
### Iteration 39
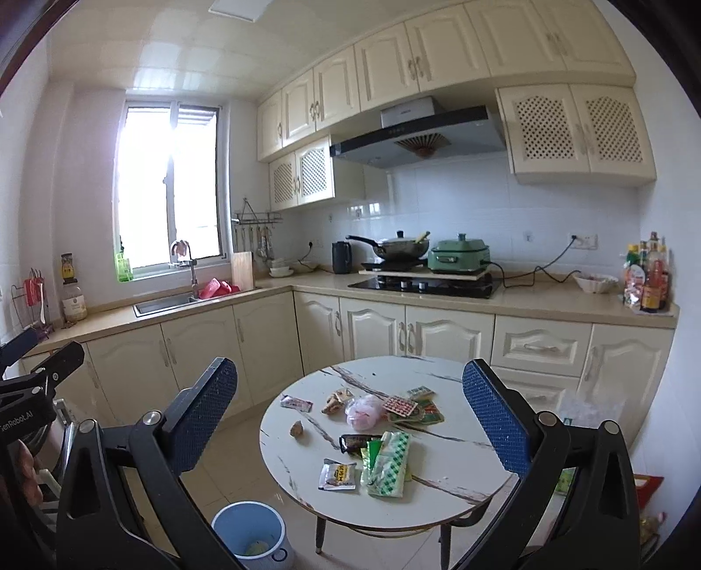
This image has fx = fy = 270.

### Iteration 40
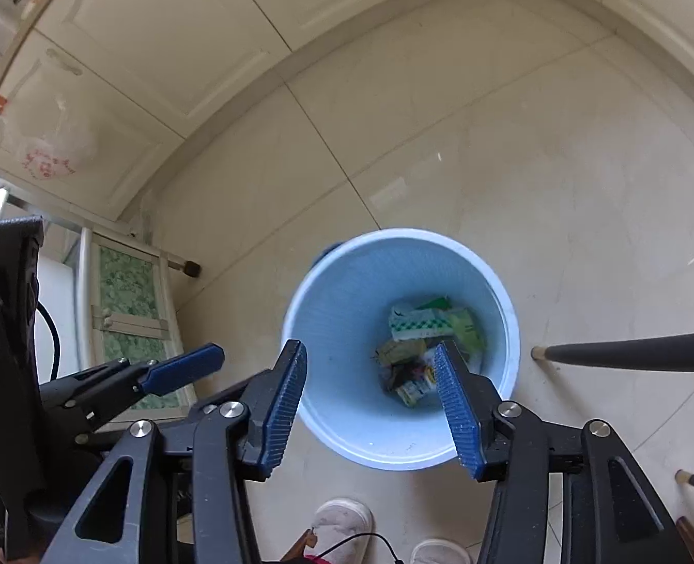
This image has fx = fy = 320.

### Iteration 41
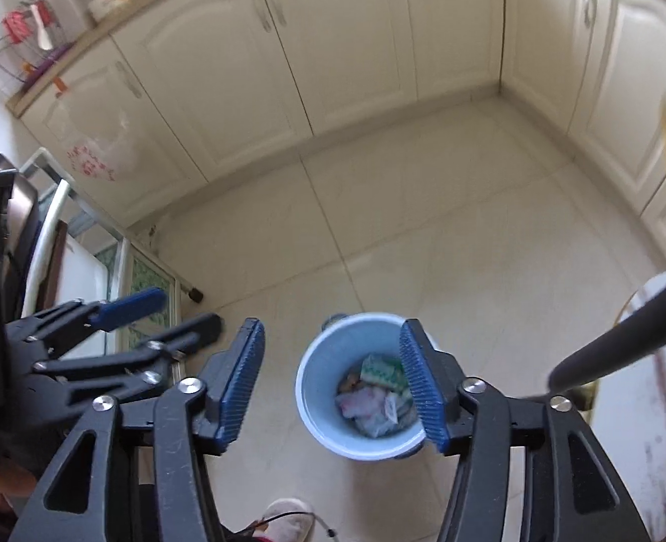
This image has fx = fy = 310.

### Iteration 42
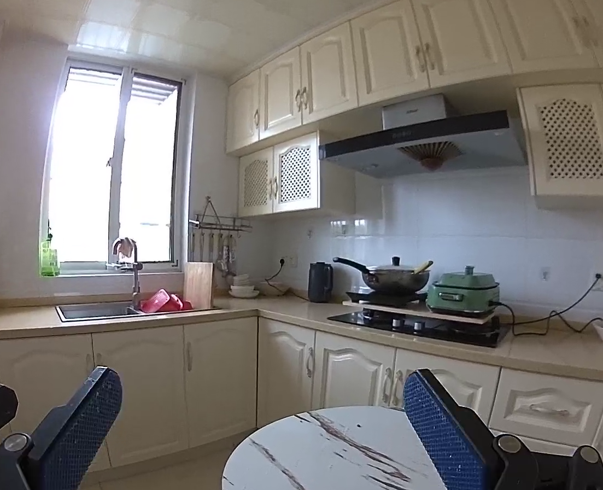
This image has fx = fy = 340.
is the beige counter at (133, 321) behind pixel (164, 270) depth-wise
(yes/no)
No
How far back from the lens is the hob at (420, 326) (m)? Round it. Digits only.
1.3
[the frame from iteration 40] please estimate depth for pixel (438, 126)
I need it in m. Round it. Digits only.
0.6
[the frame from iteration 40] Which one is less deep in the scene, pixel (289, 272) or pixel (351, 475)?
pixel (351, 475)
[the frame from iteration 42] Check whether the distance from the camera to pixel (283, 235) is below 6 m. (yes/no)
Yes
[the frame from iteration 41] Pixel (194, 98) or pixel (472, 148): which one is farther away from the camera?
pixel (472, 148)
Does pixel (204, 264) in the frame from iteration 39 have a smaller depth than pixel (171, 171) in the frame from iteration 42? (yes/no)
Yes
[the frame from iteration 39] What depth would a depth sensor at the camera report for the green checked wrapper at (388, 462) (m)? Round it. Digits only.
0.4
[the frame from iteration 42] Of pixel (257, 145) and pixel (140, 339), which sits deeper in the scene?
pixel (257, 145)
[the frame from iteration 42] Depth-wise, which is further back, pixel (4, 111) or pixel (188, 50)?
pixel (188, 50)
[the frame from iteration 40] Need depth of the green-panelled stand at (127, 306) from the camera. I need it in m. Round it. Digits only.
0.6
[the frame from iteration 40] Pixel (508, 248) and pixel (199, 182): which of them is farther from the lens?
pixel (199, 182)
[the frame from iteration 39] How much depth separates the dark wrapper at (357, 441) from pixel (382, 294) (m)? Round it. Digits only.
0.9
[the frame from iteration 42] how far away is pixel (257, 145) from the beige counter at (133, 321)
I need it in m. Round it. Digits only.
1.4
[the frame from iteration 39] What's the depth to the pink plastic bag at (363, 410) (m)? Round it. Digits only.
0.5
